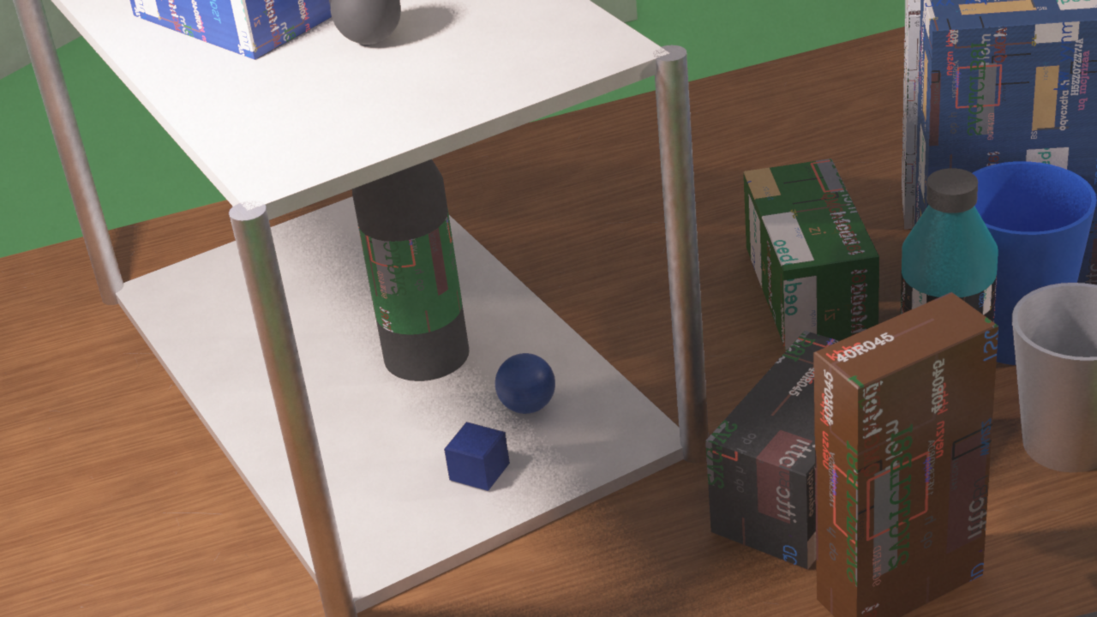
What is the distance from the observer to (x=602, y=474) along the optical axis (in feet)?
3.691

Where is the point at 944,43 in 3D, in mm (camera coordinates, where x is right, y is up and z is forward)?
(251, 169, 1138)

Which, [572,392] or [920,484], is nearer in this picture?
[920,484]

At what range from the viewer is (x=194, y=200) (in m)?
2.846

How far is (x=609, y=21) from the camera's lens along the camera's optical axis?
3.337 feet

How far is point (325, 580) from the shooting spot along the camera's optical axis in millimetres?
1025

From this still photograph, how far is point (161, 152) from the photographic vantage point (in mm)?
2981

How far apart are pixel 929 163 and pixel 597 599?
0.376 m

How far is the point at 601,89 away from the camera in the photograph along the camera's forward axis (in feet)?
3.173

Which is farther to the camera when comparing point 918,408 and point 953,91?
point 953,91

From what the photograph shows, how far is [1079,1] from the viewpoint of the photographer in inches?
45.08

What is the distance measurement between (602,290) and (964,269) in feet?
1.006

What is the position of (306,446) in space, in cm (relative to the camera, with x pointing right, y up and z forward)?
(-13.1, -7.4, 96.8)

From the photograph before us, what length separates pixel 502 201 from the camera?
141.5 cm

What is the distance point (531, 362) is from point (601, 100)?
1861mm

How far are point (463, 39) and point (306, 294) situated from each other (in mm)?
359
